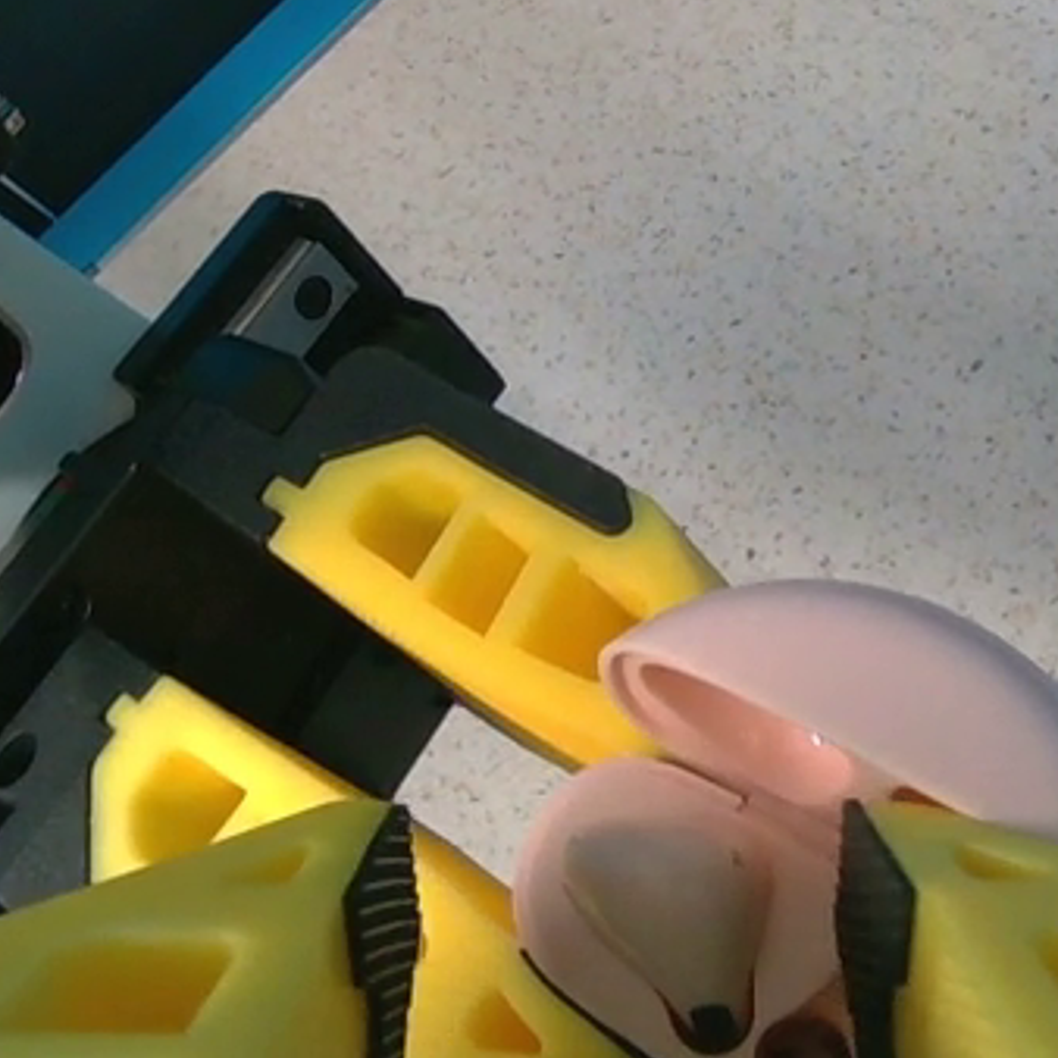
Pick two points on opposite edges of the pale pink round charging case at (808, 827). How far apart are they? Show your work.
True size ~ 4.4 cm
Endpoints: (597, 1020), (1006, 646)
Size in pixels = sqrt((1006 - 597)**2 + (1020 - 646)**2) = 554 px
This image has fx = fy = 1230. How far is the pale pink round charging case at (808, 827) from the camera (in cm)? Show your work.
Depth = focal length * true size / size in pixels = 1230 * 4.4 / 554 = 9.8 cm
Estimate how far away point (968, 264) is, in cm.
45.9
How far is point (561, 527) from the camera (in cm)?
12.5
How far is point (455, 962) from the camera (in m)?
0.107
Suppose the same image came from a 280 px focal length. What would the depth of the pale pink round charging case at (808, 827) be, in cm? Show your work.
Depth = focal length * true size / size in pixels = 280 * 4.4 / 554 = 2.2 cm
